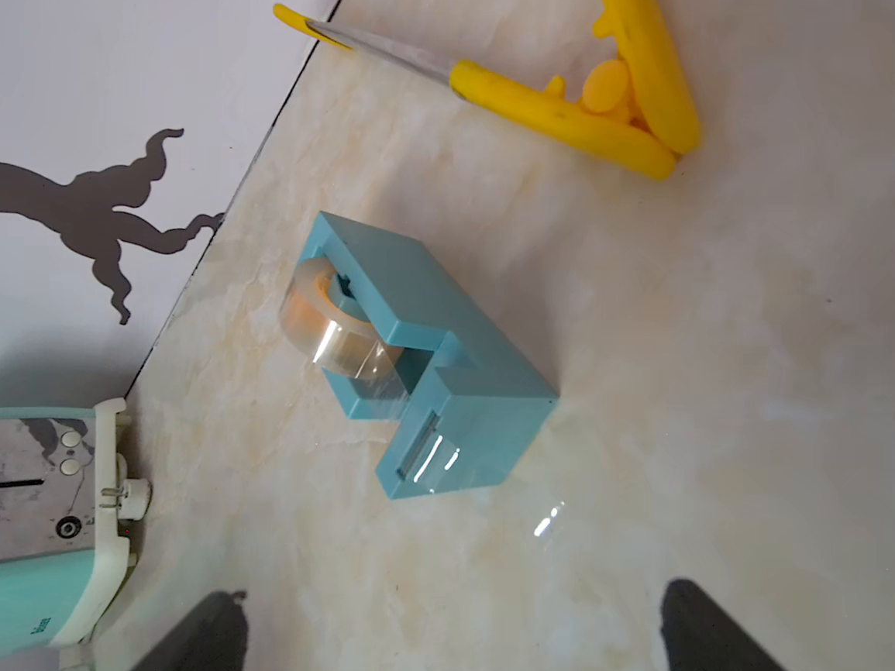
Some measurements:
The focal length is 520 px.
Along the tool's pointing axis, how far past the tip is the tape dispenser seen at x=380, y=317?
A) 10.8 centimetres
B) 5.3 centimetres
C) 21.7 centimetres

A)

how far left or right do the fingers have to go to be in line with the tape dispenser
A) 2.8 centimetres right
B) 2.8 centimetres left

B)

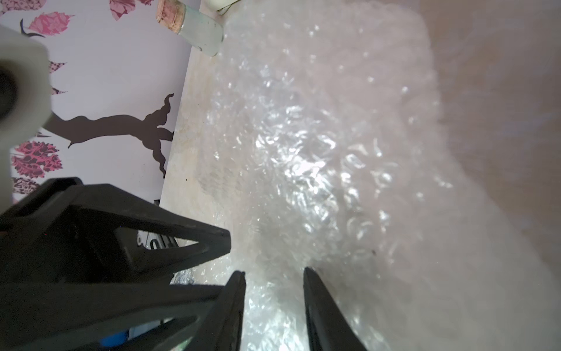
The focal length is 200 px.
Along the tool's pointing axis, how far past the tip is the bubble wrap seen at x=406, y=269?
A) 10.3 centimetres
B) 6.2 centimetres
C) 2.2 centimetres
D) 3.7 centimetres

D)

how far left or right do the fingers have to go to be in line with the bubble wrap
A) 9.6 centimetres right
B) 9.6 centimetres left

A)

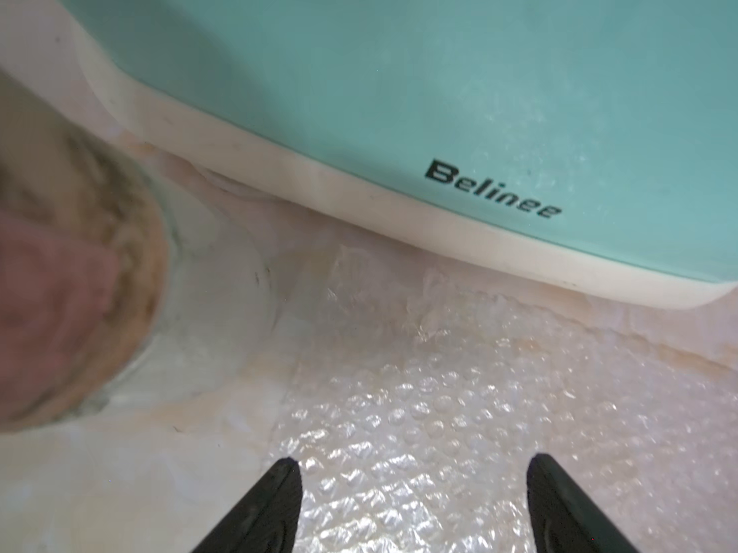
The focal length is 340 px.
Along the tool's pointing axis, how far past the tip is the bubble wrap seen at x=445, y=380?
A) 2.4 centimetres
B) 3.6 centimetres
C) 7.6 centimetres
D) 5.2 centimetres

D)

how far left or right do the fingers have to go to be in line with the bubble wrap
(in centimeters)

1.6 centimetres right

